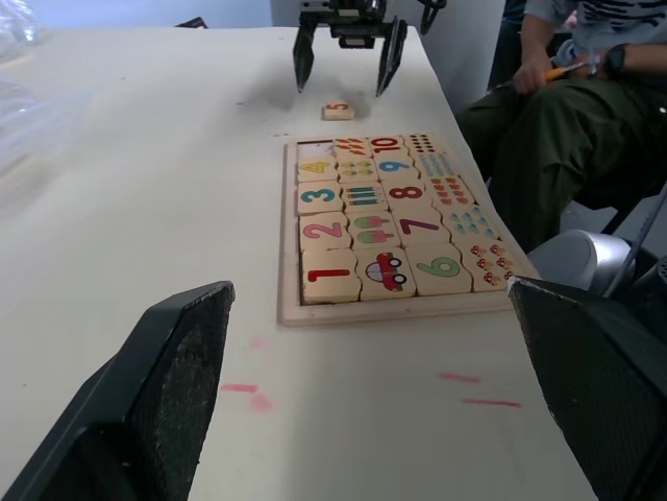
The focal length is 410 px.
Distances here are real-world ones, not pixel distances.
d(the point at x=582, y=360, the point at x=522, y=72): 1118 mm.
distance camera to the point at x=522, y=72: 1003 mm.
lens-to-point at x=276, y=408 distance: 158 mm.
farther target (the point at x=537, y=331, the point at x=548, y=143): The point at x=548, y=143.
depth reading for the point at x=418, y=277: 206 mm.
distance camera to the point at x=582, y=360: 74 mm.
